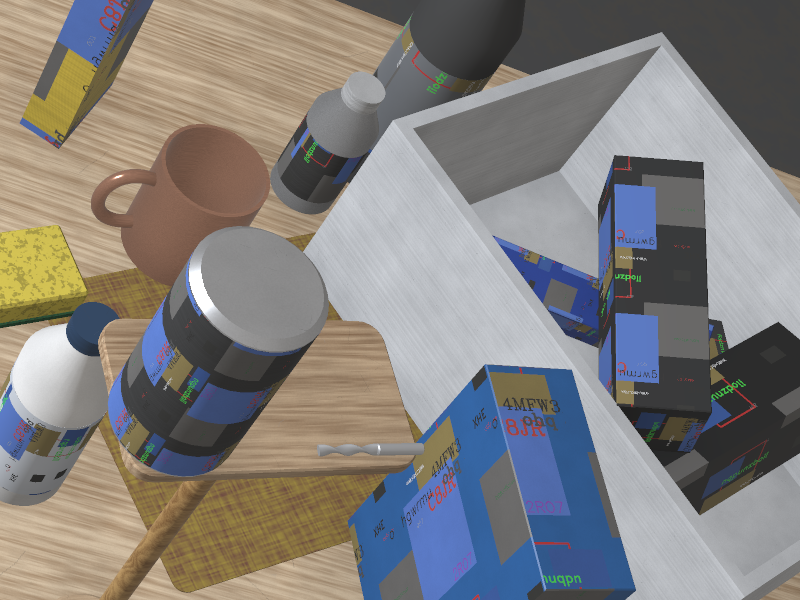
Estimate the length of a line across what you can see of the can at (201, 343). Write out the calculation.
Actual size ~ 6.4 cm
Edges: (155, 314), (276, 390)
Apparent size = sqrt((276 - 155)**2 + (390 - 314)**2) = 143 px
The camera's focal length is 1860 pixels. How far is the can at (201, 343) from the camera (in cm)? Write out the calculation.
Distance from the camera = focal length * actual size / apparent size = 1860 * 6.4 / 143 = 83.2 cm
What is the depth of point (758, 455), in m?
1.36
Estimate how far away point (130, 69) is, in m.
1.45
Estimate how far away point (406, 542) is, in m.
1.22
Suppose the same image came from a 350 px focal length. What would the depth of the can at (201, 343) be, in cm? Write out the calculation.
Distance from the camera = focal length * actual size / apparent size = 350 * 6.4 / 143 = 15.7 cm
